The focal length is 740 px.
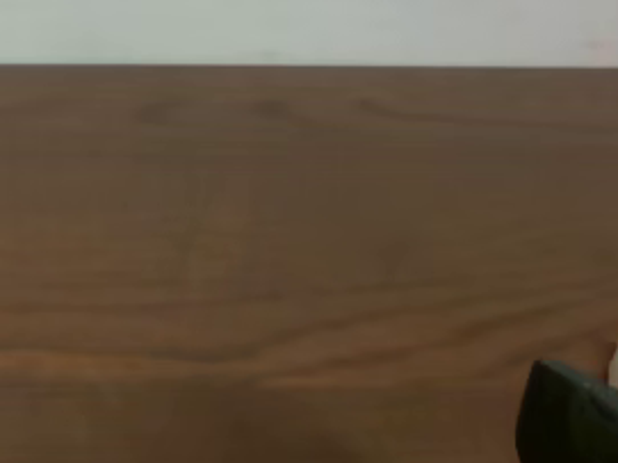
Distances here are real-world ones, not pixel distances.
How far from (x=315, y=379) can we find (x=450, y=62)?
0.386 m

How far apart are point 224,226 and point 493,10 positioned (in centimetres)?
33.0

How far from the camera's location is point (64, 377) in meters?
0.316

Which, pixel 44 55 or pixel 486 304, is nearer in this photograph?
pixel 486 304

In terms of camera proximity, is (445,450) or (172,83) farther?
(172,83)

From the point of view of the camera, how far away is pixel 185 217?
1.398 ft

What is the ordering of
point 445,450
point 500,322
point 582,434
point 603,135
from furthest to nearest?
point 603,135
point 500,322
point 445,450
point 582,434

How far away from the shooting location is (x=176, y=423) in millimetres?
307

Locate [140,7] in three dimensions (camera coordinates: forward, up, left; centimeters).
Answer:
(56.8, 17.8, 13.3)

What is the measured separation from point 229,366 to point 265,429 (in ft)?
0.120

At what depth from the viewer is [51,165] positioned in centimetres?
45.4

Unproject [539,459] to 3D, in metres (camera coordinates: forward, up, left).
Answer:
(0.103, -0.028, -0.027)

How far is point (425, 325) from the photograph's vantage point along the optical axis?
380 mm

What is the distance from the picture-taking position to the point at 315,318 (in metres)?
0.372

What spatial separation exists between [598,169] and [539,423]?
45.7cm

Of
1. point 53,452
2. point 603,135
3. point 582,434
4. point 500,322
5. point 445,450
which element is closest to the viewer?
point 582,434

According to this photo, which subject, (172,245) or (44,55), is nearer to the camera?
(172,245)

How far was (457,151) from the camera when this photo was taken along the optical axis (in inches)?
20.82

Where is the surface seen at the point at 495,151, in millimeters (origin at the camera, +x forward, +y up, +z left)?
(535, 55, -121)

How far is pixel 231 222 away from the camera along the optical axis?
1.403 feet

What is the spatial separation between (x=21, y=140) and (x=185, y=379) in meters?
0.239

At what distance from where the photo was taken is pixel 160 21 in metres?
0.578

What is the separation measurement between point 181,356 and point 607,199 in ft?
0.967
